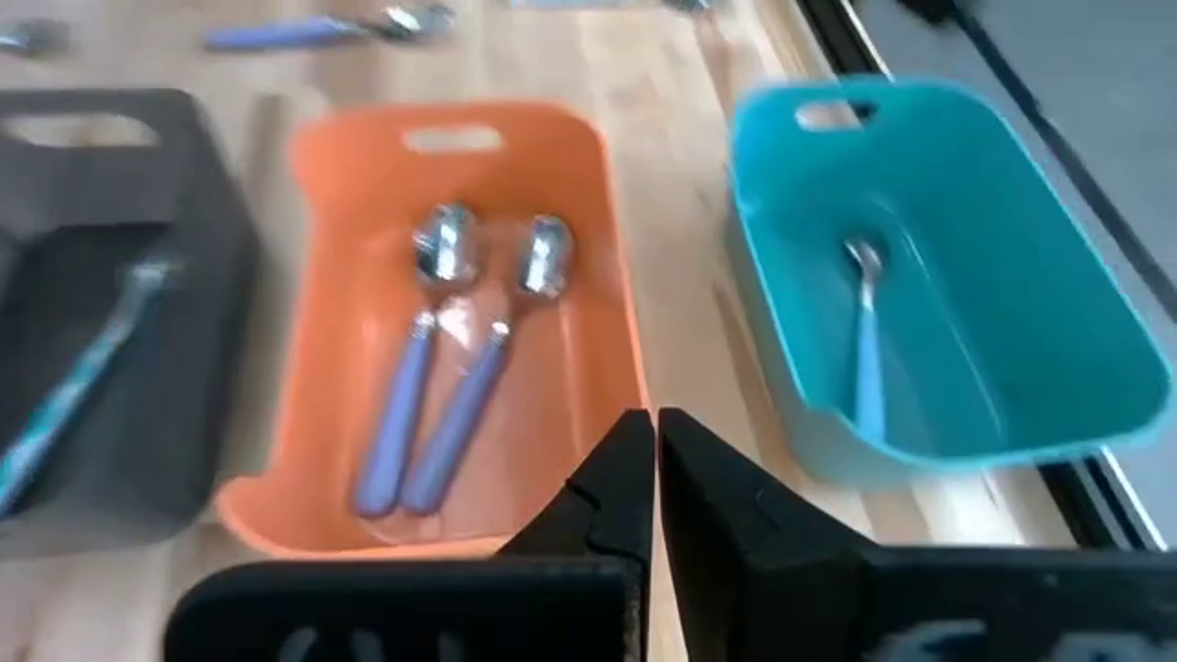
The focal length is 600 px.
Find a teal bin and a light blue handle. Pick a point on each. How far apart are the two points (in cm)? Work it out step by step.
Teal bin: at (1027, 370), depth ≈ 29.3 cm
Light blue handle: at (431, 479), depth ≈ 26.6 cm
Gap across the image ≈ 29.0 cm
Depth gap = 29.3 − 26.6 = 2.7 cm
Total distance = √(gap across the image² + depth gap²) = √(29.0² + 2.7²) = 29.1 cm
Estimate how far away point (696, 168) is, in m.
0.386
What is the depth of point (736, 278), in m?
0.340
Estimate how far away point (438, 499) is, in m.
0.266
